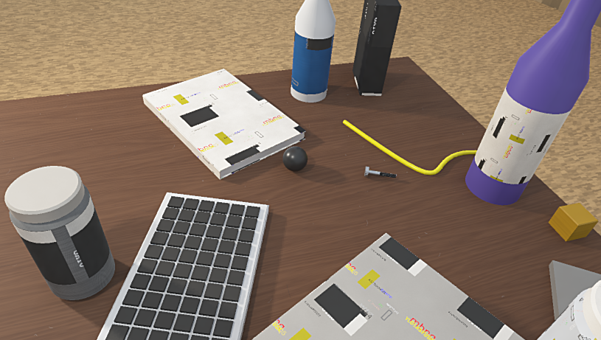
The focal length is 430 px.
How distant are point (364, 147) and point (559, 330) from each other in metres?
0.38

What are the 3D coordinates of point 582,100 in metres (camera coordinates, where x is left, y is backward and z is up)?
(-1.614, -2.462, 0.397)

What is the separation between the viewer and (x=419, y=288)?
1.342 feet

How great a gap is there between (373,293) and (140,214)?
300 mm

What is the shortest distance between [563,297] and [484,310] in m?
0.14

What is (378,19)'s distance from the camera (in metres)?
0.68

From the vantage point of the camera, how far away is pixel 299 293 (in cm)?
46.2

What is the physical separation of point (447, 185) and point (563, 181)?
1.63 meters

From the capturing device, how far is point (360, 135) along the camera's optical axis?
0.68 meters

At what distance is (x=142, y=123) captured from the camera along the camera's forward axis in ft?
2.18

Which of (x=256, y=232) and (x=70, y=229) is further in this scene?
(x=256, y=232)

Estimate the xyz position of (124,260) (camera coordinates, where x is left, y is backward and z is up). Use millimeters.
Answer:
(196, -477, -101)

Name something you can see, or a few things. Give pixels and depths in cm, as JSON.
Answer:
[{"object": "bolt", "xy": [377, 173], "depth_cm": 60.2}, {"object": "box", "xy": [375, 42], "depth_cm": 70.2}, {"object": "jar", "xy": [61, 231], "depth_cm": 36.9}, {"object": "block", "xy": [573, 221], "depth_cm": 52.9}]

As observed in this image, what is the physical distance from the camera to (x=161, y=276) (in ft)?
1.46

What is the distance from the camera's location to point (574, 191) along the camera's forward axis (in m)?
1.87

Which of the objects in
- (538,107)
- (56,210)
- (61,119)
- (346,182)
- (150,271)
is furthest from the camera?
(61,119)

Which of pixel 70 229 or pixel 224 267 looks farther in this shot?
pixel 224 267

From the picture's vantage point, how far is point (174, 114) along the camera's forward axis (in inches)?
25.95
